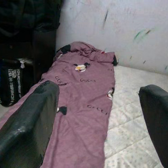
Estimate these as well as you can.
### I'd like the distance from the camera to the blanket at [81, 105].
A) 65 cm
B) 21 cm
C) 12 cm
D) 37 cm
A) 65 cm

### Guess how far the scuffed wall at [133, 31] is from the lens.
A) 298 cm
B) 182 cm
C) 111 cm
C) 111 cm

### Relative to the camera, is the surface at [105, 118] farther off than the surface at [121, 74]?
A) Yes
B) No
B) No

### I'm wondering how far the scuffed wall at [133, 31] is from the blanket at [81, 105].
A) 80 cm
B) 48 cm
A) 80 cm

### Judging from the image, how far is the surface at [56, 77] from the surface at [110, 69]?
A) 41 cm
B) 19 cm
A) 41 cm

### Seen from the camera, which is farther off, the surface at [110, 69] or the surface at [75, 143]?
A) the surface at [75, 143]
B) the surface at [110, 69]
B) the surface at [110, 69]

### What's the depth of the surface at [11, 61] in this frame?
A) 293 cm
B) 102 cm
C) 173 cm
B) 102 cm

